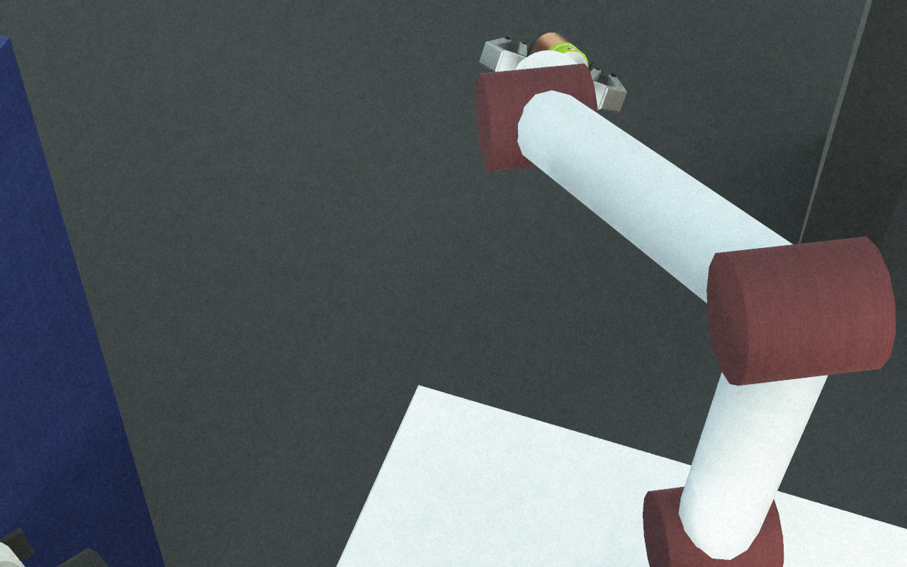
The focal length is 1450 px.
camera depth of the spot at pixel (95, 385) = 4.8 ft.
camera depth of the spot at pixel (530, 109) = 3.2 ft.
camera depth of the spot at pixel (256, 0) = 9.2 ft.
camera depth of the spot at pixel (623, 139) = 3.0 ft.
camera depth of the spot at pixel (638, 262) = 7.8 ft.
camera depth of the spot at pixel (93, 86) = 8.7 ft.
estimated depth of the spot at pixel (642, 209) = 2.8 ft.
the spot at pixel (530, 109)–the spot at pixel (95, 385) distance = 2.2 ft.
